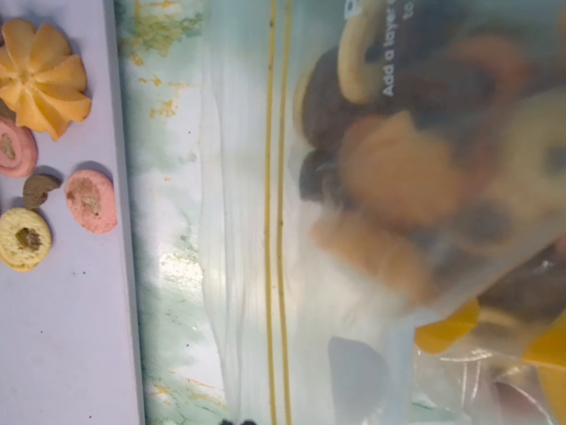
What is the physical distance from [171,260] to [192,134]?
0.061 meters

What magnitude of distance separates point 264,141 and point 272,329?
81 millimetres

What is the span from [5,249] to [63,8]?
0.405ft

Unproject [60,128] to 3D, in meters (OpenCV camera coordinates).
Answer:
(-0.100, -0.035, 0.151)

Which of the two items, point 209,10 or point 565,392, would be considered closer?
point 565,392

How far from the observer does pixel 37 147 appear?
165 millimetres

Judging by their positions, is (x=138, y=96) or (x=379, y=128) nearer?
(x=379, y=128)

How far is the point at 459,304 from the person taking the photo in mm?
125

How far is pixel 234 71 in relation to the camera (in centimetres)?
14.2

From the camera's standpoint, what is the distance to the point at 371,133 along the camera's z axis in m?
0.127

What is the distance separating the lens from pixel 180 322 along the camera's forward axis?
187 millimetres

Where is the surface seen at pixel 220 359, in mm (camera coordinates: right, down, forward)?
(-35, 75, 189)

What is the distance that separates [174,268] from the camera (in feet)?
0.582

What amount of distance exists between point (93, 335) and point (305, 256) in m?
0.146

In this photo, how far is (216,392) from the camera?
19.9cm

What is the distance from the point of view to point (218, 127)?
149mm

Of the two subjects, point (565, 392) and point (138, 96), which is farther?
point (138, 96)
